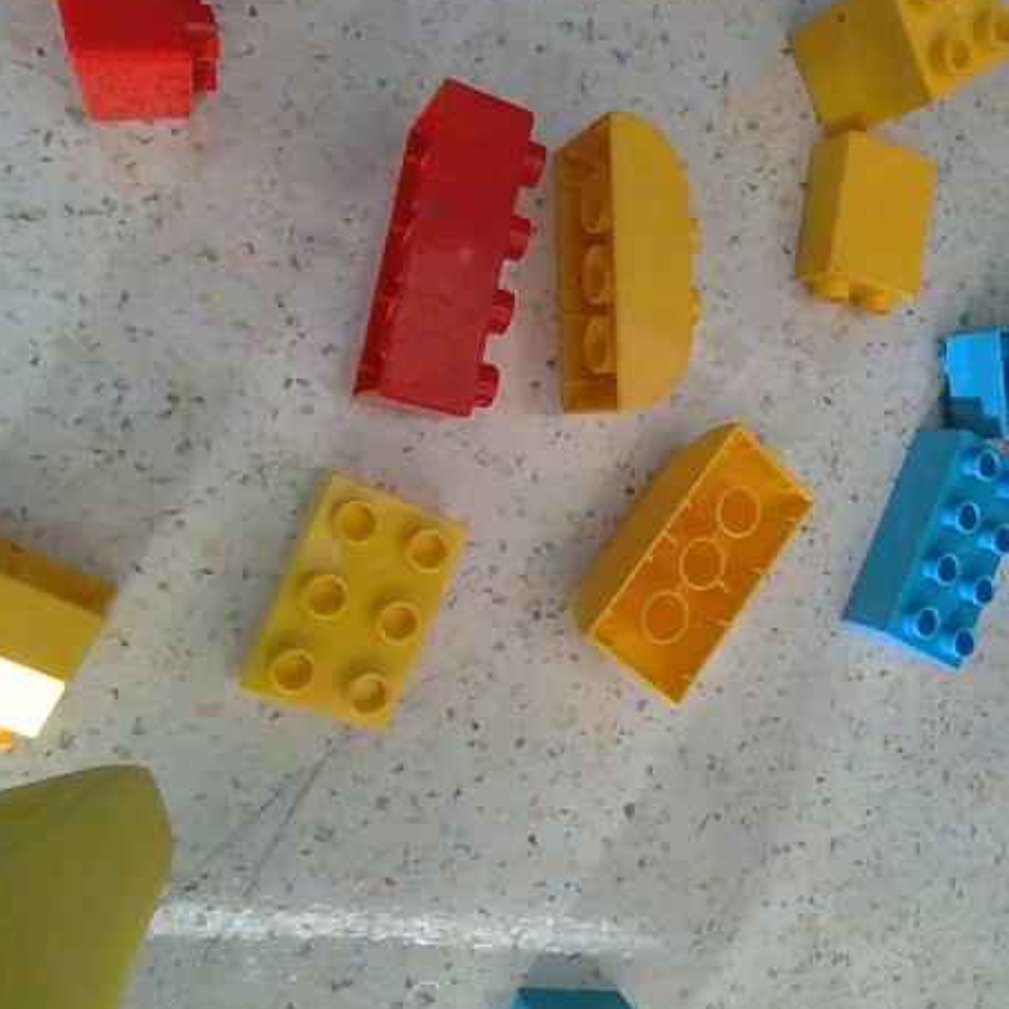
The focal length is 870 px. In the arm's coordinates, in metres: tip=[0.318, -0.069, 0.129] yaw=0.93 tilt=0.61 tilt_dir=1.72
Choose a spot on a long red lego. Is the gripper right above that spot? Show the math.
Long red lego: at (471, 159)
Where the gripper would land: (391, 641)
Error right in the picture ~ 0.015 m
Error up in the picture ~ 0.097 m
Picture right, in the arm's axes = (cos(yaw), sin(yaw)) = (cos(0.93), sin(0.93)) = (0.598, 0.802)
Picture up, in the arm's axes = (-sin(yaw), cos(yaw)) = (-0.802, 0.598)
Move = error right * picture right + error up * picture up = 0.015 * (0.598, 0.802) + 0.097 * (-0.802, 0.598) = (-0.069, 0.070) m
New position = tip + move = (0.318, -0.069) + (-0.069, 0.070) = (0.249, 0.001) m
Length of the move = sqrt((-0.069)**2 + 0.070**2) = 0.098 m
Lined up (within 0.02 m)? 0.098 >= 0.02, so no
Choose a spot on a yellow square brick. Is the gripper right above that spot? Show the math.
Yellow square brick: at (337, 649)
Where the gripper would land: (391, 641)
Error right in the picture ~ -0.010 m
Error up in the picture ~ -0.001 m
Picture right, in the arm's axes = (cos(yaw), sin(yaw)) = (cos(0.93), sin(0.93)) = (0.598, 0.802)
Picture up, in the arm's axes = (-sin(yaw), cos(yaw)) = (-0.802, 0.598)
Move = error right * picture right + error up * picture up = -0.010 * (0.598, 0.802) + (-0.001) * (-0.802, 0.598) = (-0.005, -0.009) m
New position = tip + move = (0.318, -0.069) + (-0.005, -0.009) = (0.313, -0.078) m
Length of the move = sqrt((-0.005)**2 + (-0.009)**2) = 0.010 m
Lined up (within 0.02 m)? 0.010 < 0.02, so yes
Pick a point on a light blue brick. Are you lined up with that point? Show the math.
Light blue brick: at (925, 586)
Where the gripper would land: (391, 641)
Error right in the picture ~ 0.151 m
Error up in the picture ~ 0.002 m
Picture right, in the arm's axes = (cos(yaw), sin(yaw)) = (cos(0.93), sin(0.93)) = (0.598, 0.802)
Picture up, in the arm's axes = (-sin(yaw), cos(yaw)) = (-0.802, 0.598)
Move = error right * picture right + error up * picture up = 0.151 * (0.598, 0.802) + 0.002 * (-0.802, 0.598) = (0.089, 0.122) m
New position = tip + move = (0.318, -0.069) + (0.089, 0.122) = (0.407, 0.053) m
Length of the move = sqrt(0.089**2 + 0.122**2) = 0.151 m
Lined up (within 0.02 m)? 0.151 >= 0.02, so no
